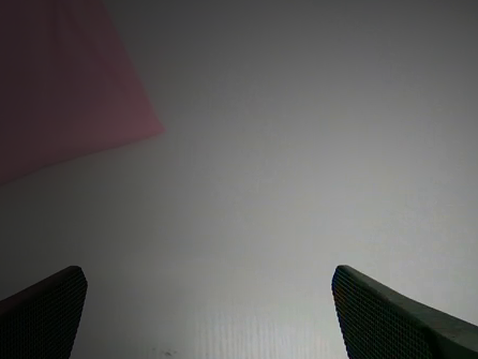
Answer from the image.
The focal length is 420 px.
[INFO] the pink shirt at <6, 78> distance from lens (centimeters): 35.3
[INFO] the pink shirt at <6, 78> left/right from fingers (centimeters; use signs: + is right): -17.3
